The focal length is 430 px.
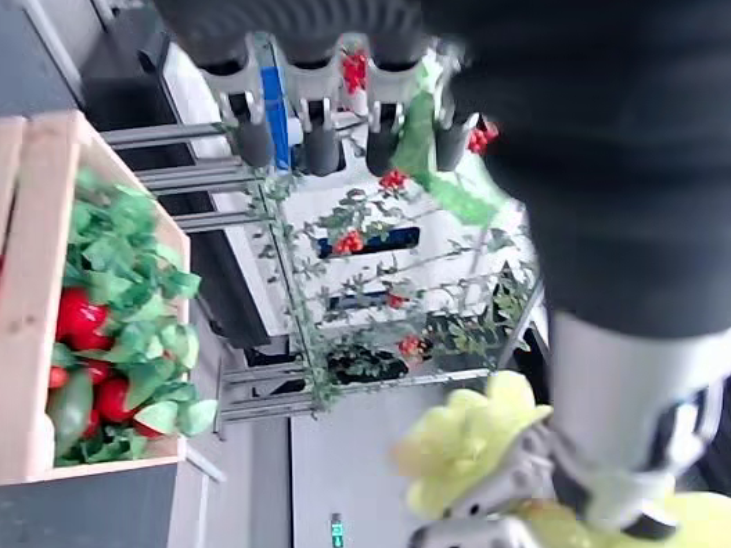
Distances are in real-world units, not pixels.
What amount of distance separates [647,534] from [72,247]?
2.164 feet

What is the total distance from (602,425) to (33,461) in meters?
0.495

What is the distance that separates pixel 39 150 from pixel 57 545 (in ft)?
1.721

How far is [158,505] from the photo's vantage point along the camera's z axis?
847 millimetres

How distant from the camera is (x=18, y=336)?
0.459 m

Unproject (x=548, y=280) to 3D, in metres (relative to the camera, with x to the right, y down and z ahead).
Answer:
(0.038, 0.001, 0.089)

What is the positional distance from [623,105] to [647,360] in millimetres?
51

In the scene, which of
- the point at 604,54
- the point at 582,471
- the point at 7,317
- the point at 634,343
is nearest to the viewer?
the point at 604,54

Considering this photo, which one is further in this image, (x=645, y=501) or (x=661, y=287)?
(x=645, y=501)

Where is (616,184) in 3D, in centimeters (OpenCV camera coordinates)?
(3.8, -1.4, 6.7)

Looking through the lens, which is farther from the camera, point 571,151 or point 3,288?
point 3,288

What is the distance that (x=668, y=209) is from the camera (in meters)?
0.065

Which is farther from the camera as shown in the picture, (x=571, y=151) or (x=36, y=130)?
(x=36, y=130)

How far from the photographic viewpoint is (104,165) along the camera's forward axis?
649mm

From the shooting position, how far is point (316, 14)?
0.075 metres

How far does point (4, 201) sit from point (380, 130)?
58.1 cm

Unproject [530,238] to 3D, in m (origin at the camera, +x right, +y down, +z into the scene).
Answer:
(0.033, -0.007, 0.087)

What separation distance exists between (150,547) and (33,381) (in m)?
0.529

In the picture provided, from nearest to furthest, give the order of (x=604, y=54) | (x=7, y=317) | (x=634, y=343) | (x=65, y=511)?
1. (x=604, y=54)
2. (x=634, y=343)
3. (x=7, y=317)
4. (x=65, y=511)

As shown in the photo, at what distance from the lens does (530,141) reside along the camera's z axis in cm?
7.3

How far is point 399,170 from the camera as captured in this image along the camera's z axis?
7.42 inches

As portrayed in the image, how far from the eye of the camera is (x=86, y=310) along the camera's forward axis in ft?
1.796

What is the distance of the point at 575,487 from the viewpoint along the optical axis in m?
0.144
